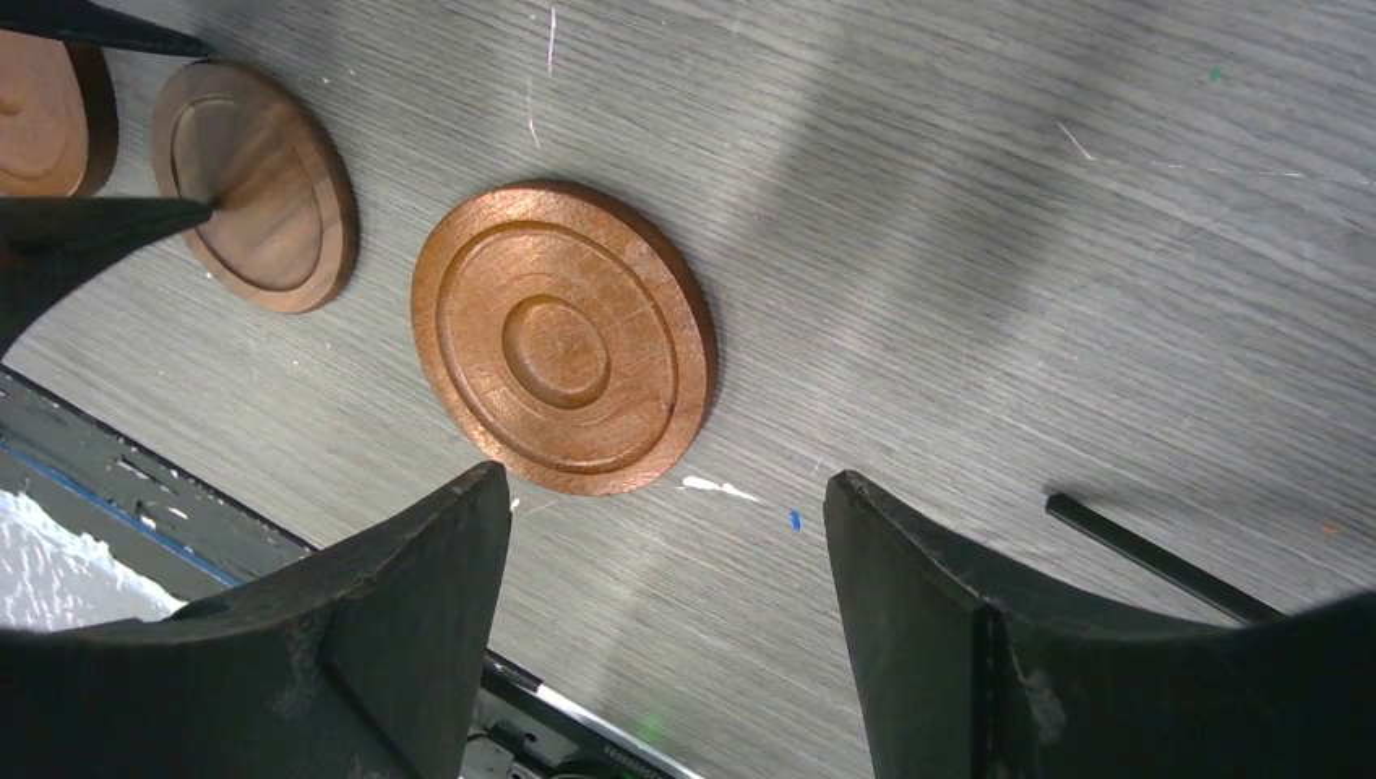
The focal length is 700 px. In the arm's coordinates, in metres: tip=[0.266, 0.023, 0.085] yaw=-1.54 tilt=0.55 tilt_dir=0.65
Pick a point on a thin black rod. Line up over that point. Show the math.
Thin black rod: pixel (1152, 555)
Spot straight below the gripper: (753, 354)
Error right in the picture: about 0.114 m
Error up in the picture: about -0.036 m
Picture right, in the arm's axes = (cos(yaw), sin(yaw)) = (cos(-1.54), sin(-1.54)) = (0.031, -1.000)
Picture up, in the arm's axes = (-sin(yaw), cos(yaw)) = (1.000, 0.031)
Move = error right * picture right + error up * picture up = 0.114 * (0.031, -1.000) + (-0.036) * (1.000, 0.031) = (-0.032, -0.115) m
Target = tip + move = (0.266, 0.023) + (-0.032, -0.115) = (0.234, -0.092) m
Distance to move = sqrt((-0.032)^2 + (-0.115)^2) = 0.119 m
Already lined up (within 0.02 m)? 0.119 >= 0.02, so no
